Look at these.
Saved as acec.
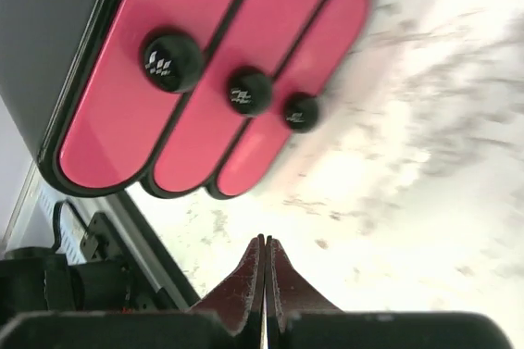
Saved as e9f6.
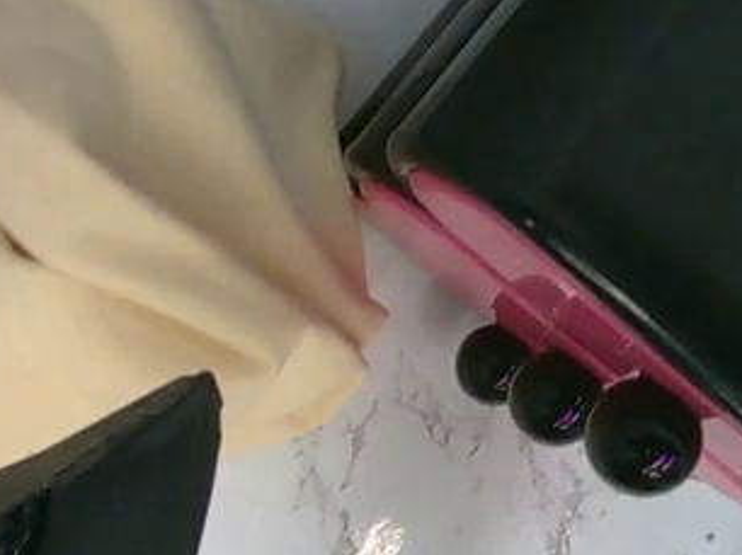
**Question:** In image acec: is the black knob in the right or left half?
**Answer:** Left.

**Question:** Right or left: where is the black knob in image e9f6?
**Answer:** Right.

